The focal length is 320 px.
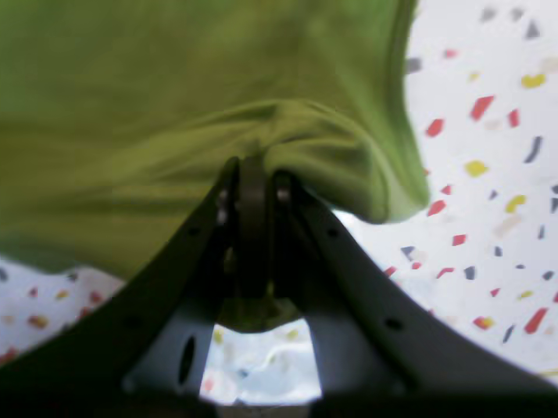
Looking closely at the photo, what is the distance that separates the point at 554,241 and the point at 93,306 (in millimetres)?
302

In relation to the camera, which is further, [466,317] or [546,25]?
[466,317]

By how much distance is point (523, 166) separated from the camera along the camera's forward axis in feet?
0.618

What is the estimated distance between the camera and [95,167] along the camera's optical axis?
14.6 cm

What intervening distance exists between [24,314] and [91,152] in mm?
152

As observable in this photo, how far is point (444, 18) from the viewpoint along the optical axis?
0.536ft

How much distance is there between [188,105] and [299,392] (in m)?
0.209

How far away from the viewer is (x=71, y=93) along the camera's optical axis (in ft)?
0.469

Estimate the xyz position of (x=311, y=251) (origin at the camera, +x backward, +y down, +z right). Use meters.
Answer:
(-0.078, 0.010, 0.008)

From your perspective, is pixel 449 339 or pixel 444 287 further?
pixel 444 287

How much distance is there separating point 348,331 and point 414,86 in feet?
0.501

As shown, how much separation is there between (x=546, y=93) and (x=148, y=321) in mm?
220

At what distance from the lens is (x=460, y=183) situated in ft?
0.626

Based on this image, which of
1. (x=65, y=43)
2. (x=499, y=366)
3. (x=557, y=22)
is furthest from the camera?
(x=557, y=22)

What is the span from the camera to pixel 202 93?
0.461ft

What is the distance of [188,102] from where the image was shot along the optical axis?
14.2 cm

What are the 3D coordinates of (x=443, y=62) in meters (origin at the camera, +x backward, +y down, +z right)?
(-0.170, -0.076, 0.085)

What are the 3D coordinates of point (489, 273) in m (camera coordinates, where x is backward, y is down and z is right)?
(-0.211, 0.041, 0.134)

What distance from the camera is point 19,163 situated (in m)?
0.149

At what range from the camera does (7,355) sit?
224 millimetres

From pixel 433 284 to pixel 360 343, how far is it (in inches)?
6.97

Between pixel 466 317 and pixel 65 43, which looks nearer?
pixel 65 43

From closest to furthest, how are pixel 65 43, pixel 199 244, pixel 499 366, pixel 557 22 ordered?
pixel 499 366 < pixel 199 244 < pixel 65 43 < pixel 557 22
